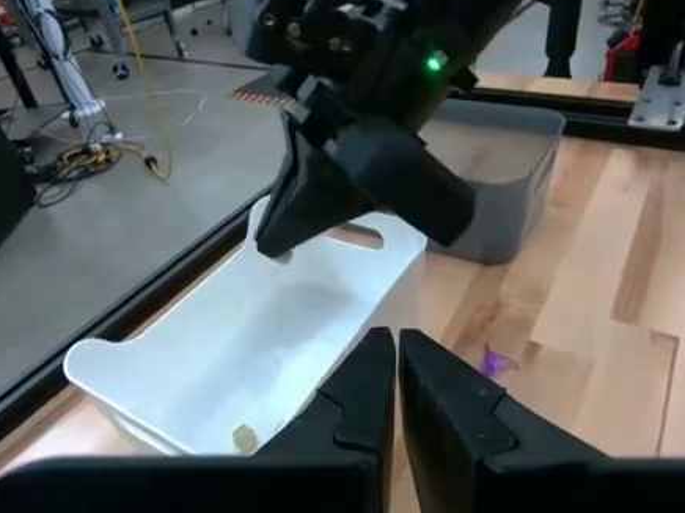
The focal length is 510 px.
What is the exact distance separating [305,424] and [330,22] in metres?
0.20

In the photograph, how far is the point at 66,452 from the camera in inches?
12.56

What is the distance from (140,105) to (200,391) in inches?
135.98

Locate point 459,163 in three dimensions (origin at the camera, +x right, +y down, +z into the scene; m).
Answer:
(0.121, -0.096, 0.526)

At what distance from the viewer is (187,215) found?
86.39 inches

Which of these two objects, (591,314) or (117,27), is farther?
(117,27)

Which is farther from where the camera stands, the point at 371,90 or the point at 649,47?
the point at 649,47

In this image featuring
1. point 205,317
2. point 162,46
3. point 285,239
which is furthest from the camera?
point 162,46

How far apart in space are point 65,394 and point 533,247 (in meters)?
0.38

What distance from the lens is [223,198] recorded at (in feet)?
7.44

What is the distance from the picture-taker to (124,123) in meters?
3.17

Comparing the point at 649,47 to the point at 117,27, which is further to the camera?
the point at 117,27

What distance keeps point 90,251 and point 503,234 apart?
2.02 metres

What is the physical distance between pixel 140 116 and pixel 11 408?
3.23 m

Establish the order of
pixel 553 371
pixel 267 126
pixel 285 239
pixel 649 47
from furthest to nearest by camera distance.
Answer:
pixel 267 126, pixel 649 47, pixel 553 371, pixel 285 239

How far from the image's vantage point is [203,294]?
0.35 m

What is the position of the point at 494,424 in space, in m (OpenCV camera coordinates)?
(0.019, 0.022, 0.065)

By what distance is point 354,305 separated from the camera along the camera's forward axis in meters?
0.39

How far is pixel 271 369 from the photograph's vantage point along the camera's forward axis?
1.148 feet

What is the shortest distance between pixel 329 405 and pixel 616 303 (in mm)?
356

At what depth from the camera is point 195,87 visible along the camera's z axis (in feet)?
11.71

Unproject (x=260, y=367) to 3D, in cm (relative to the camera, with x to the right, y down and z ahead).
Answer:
(-5.7, 7.7, 35.1)

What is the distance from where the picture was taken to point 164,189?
2.42 metres
